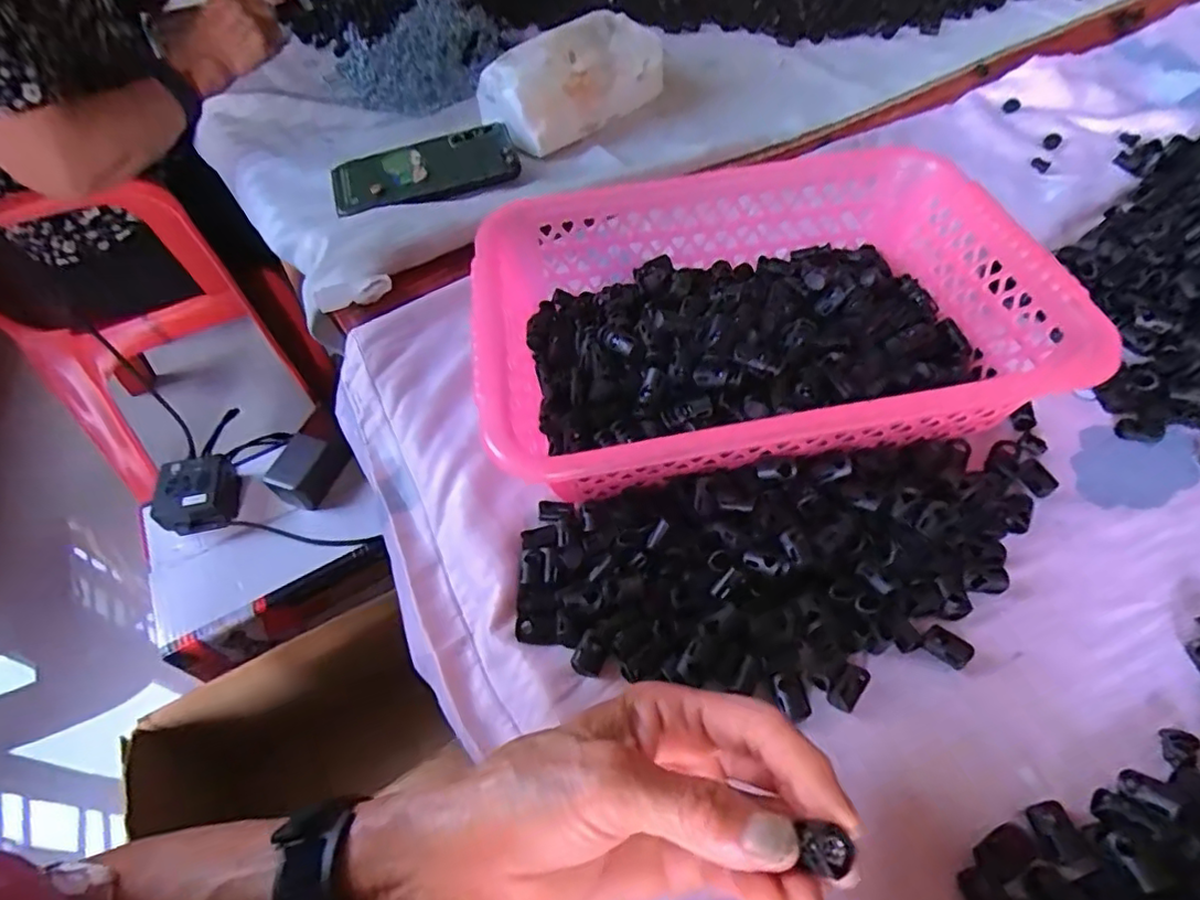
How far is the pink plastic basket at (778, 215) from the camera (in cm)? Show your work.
Edges: (474, 395), (1090, 292)
Real size ≈ 37.1 cm
Apparent size = sqrt((1090 - 474)^2 + (395 - 292)^2) = 625 px
Focal length ≈ 620 px
Distance from the camera = focal length * real size / apparent size = 620 * 37.1 / 625 = 36.8 cm
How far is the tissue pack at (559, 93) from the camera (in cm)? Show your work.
Edges: (483, 123), (659, 36)
Real size ≈ 18.3 cm
Apparent size = sqrt((659 - 483)^2 + (123 - 36)^2) = 196 px
Distance from the camera = focal length * real size / apparent size = 620 * 18.3 / 196 = 57.9 cm
